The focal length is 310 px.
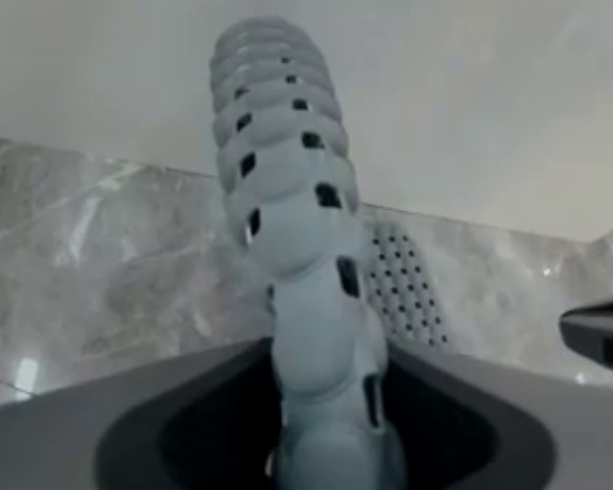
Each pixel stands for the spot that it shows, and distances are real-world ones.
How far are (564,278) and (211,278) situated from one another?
0.673m

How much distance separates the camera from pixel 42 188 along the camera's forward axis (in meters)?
0.395

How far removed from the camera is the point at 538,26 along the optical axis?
0.752ft

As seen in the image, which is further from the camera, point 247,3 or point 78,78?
point 78,78

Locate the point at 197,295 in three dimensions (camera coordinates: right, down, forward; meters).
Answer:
(-0.137, 0.065, 0.393)

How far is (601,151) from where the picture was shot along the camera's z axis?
0.378 meters

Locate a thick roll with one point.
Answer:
(288, 197)

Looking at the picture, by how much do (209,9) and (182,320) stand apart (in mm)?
348

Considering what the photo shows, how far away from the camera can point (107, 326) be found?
35.0cm

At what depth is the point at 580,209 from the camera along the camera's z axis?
1.687 ft

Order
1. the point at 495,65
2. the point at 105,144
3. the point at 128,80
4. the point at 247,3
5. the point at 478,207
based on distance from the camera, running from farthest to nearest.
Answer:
the point at 478,207 > the point at 105,144 > the point at 128,80 > the point at 495,65 > the point at 247,3

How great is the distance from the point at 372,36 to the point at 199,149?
0.282 metres

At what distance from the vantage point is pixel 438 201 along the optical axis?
50.5cm

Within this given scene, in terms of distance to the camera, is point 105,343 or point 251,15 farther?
point 105,343

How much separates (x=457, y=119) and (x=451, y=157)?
0.230 ft

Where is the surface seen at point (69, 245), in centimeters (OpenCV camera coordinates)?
(-31.7, 1.0, 37.5)

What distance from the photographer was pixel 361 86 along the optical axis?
1.060ft

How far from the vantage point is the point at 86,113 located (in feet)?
1.210
